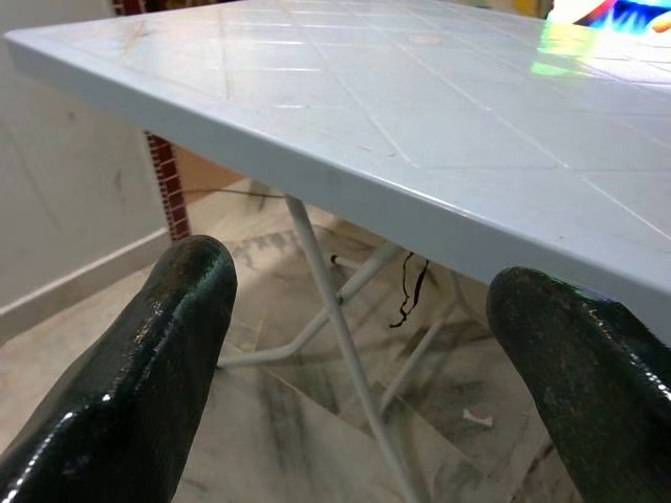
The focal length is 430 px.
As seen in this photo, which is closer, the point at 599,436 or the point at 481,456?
the point at 599,436

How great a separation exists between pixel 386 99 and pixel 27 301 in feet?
3.487

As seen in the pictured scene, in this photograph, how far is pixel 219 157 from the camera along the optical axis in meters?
0.367

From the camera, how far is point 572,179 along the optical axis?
285 mm

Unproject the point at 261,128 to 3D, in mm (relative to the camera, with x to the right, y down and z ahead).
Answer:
(-61, -95, 333)

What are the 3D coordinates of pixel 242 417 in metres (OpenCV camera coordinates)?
(-0.210, 0.360, 0.918)

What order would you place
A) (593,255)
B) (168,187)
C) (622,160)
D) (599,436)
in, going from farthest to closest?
(168,187)
(622,160)
(593,255)
(599,436)

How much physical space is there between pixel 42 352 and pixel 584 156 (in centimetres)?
117.9

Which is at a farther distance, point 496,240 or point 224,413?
point 224,413

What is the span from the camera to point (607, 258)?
21.7 cm

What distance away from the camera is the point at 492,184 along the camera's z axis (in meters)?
0.276

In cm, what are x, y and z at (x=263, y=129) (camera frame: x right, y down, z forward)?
(-5.9, -9.3, 33.1)

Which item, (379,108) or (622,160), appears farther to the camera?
(379,108)

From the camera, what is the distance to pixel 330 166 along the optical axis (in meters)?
0.294

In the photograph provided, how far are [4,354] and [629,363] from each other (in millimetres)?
1282

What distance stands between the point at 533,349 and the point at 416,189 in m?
0.189

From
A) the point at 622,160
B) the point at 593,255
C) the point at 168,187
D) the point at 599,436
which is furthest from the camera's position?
the point at 168,187

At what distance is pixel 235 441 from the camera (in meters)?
0.881

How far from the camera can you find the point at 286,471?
84.3cm

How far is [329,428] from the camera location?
2.969ft

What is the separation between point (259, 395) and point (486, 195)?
0.824 metres

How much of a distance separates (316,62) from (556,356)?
47.3 centimetres

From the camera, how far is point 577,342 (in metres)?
0.073
